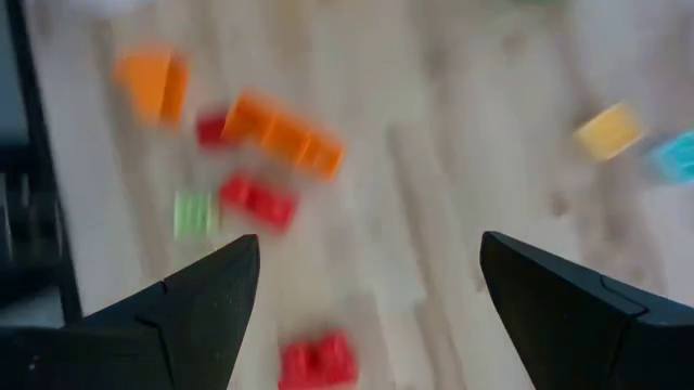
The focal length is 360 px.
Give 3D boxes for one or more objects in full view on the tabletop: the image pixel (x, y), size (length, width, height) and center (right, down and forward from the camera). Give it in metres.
1. orange toy block: [252, 117]; [0.048, 0.035, 0.057]; [-0.080, -0.060, 0.294] m
2. long orange toy block: [257, 119]; [0.086, 0.040, 0.055]; [-0.046, -0.045, 0.291] m
3. red toy block: [275, 208]; [0.060, 0.028, 0.035]; [-0.070, 0.005, 0.301] m
4. orange toy block: [287, 139]; [0.033, 0.029, 0.044]; [-0.045, -0.044, 0.296] m
5. orange toy block: [322, 155]; [0.030, 0.029, 0.028]; [-0.019, -0.032, 0.301] m
6. long orange toy block: [155, 79]; [0.065, 0.053, 0.031]; [-0.176, -0.094, 0.317] m
7. green toy block: [196, 215]; [0.042, 0.039, 0.022]; [-0.135, 0.019, 0.313] m

